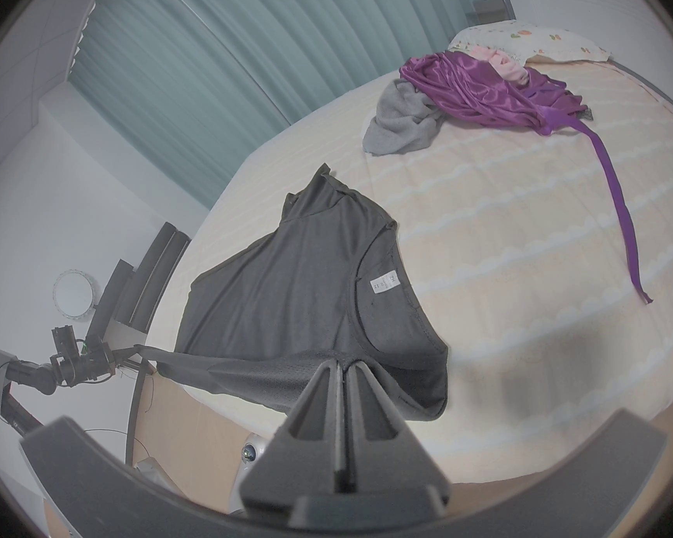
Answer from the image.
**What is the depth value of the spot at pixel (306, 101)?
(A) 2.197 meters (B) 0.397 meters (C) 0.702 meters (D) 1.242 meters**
(D)

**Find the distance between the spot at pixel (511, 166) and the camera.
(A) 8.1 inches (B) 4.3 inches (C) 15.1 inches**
(A)

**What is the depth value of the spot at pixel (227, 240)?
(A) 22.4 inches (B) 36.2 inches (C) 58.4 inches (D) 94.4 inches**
(A)

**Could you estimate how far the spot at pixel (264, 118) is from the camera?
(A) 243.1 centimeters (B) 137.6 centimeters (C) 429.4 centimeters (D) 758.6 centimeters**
(B)

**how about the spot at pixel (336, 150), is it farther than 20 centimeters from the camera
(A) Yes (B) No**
(A)

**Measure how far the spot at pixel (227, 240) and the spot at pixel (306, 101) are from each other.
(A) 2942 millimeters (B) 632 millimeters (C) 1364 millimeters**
(C)

